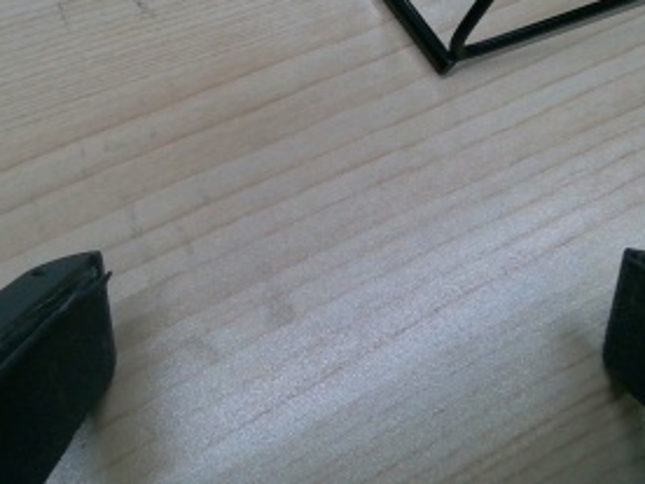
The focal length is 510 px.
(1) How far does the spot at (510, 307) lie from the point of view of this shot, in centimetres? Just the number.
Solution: 10.5
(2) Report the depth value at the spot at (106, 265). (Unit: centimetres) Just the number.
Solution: 10.7
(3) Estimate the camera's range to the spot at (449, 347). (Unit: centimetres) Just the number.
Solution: 10.1
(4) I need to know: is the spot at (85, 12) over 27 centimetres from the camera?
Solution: no
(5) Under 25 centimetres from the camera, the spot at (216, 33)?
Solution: yes
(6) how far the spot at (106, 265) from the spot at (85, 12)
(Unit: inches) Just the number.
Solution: 3.1
